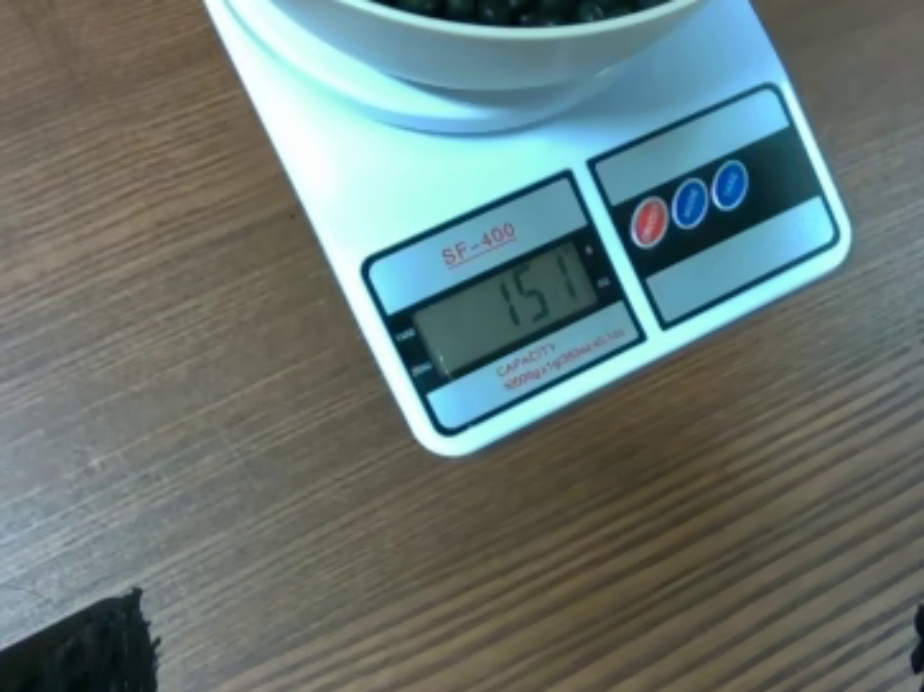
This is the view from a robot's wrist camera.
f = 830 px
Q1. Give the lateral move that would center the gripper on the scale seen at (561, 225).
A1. Right 0.002 m

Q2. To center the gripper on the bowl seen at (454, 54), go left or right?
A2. Left

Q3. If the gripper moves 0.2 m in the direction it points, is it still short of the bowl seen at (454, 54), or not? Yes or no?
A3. No

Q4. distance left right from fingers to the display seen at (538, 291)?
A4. Left 0.005 m

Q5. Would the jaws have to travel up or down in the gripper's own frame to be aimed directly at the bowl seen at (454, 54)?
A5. Up

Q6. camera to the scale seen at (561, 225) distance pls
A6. Around 0.243 m

